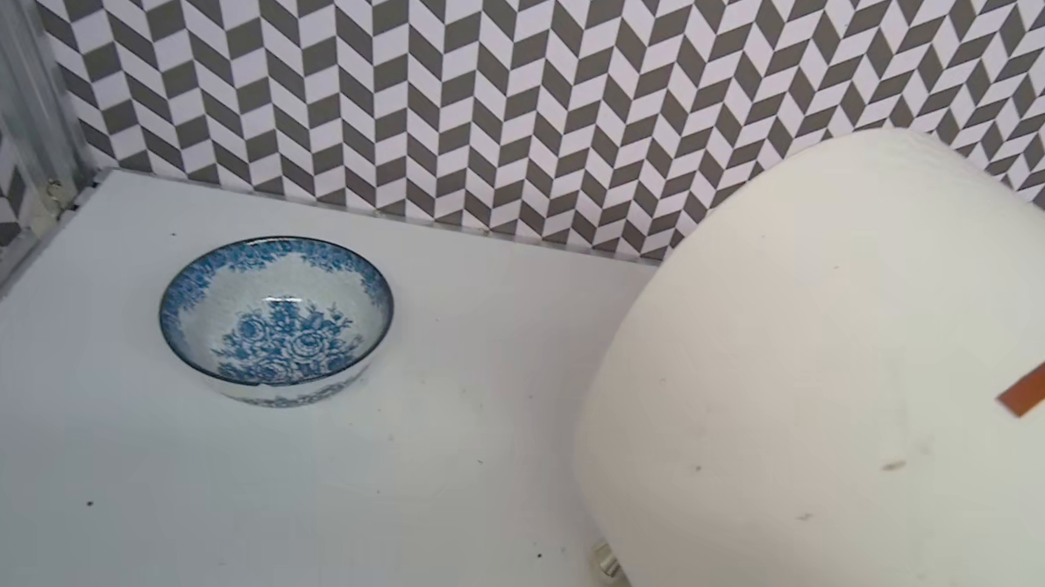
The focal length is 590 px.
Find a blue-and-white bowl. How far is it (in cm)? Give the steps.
Location: (275, 309)
Edge pixels: (276, 236), (276, 406)
Size in pixels = 406 - 236 = 170 px
Physical size: about 10.8 cm
Distance = focal length * physical size / size in pixels = 590 * 10.8 / 170 = 37.5 cm
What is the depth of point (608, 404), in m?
0.220
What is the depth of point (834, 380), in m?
0.169
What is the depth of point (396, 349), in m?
0.419
